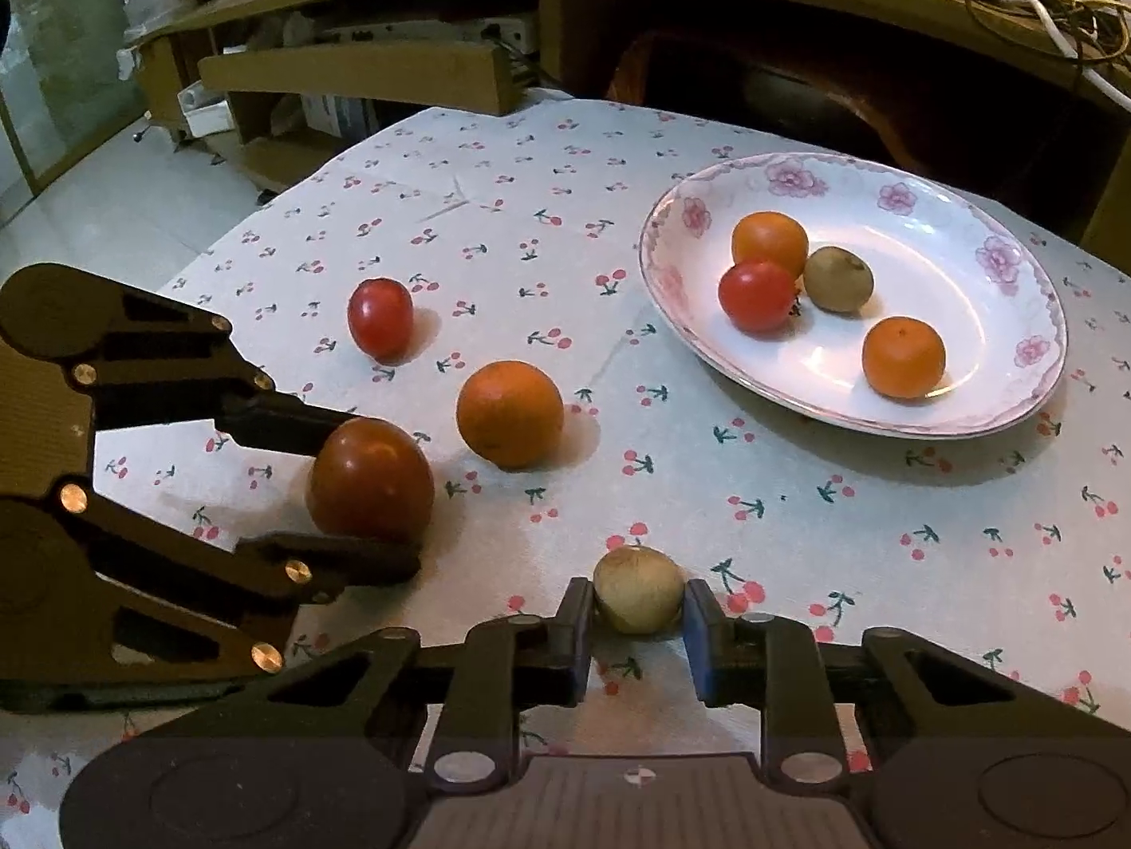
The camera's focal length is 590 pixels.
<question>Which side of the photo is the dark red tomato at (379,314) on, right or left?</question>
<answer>left</answer>
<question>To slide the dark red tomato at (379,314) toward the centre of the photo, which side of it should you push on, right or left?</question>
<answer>left</answer>
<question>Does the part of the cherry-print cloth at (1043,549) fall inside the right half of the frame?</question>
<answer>yes</answer>
